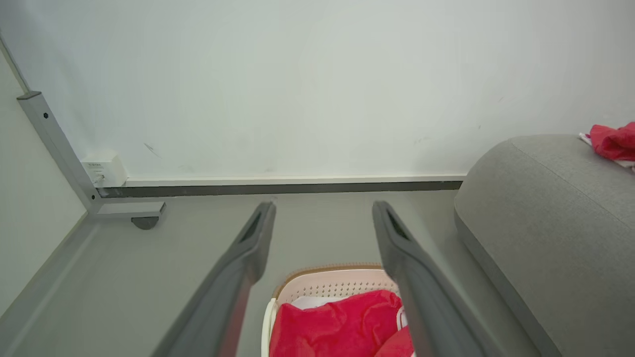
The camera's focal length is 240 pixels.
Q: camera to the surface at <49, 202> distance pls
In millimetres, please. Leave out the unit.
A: 501
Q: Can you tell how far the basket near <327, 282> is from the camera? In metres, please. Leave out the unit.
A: 0.462
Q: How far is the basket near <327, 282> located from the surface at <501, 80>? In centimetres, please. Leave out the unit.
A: 76.2
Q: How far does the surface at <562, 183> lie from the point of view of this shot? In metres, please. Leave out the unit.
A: 0.423
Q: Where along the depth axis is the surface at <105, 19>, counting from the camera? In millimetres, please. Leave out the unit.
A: 509
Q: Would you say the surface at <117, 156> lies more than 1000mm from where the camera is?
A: no
